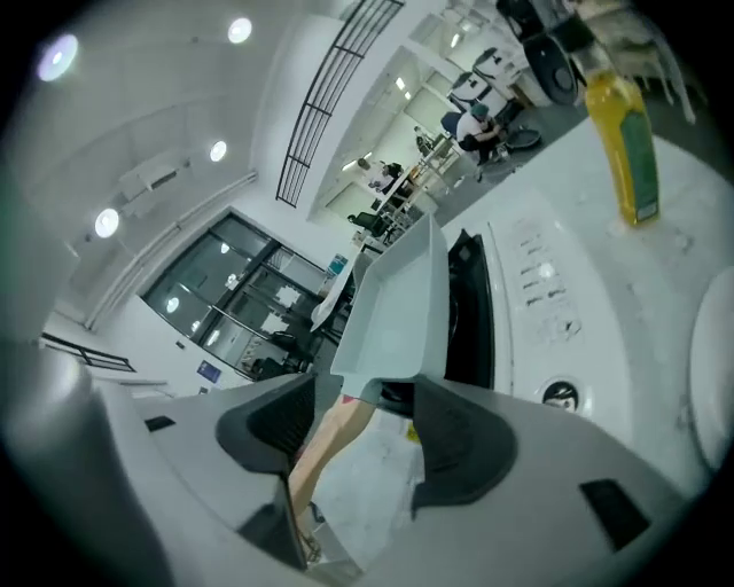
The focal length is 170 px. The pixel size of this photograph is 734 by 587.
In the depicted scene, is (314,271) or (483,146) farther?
(314,271)

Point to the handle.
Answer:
(321, 452)

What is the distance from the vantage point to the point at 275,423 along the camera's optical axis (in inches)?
2.14

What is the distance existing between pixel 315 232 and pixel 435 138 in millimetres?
3844

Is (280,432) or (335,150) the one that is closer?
(280,432)

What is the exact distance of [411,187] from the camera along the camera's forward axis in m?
2.726

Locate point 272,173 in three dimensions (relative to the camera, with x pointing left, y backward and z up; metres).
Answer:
(2.594, -3.904, 3.254)

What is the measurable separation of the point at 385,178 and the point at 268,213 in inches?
129.61

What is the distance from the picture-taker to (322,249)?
14.976ft

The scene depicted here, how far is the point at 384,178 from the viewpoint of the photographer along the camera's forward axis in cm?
273.8

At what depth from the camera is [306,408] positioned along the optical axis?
0.078m

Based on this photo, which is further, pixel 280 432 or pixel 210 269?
pixel 210 269

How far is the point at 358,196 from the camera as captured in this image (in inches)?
206.38

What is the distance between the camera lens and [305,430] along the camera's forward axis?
7.1cm

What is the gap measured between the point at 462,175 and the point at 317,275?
13.047ft

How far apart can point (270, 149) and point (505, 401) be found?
558.1 cm

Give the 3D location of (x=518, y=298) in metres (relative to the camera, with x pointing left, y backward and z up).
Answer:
(-0.146, -0.134, -0.007)

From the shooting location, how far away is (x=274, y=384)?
67 mm
